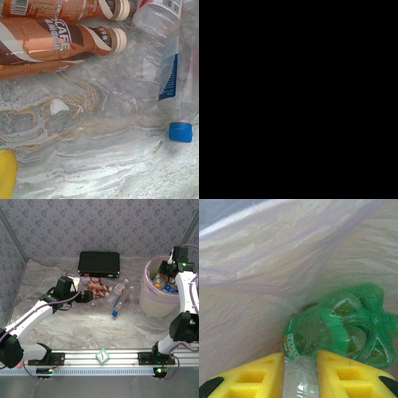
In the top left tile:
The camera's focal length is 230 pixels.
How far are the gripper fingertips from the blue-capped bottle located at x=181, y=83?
Something like 0.225 m.
